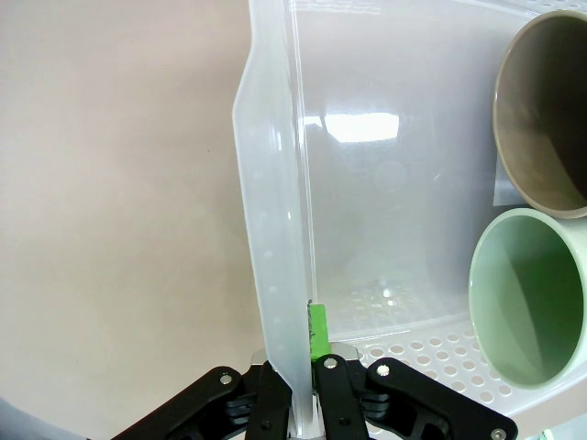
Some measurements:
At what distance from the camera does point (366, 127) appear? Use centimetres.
That's 16 centimetres.
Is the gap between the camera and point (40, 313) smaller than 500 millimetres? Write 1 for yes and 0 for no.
1
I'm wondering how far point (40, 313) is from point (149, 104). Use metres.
It's about 0.21 metres.
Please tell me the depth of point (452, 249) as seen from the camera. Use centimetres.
Maybe 19 centimetres.
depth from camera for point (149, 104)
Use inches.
Somewhere near 6 inches.
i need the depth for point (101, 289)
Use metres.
Its depth is about 0.21 metres.
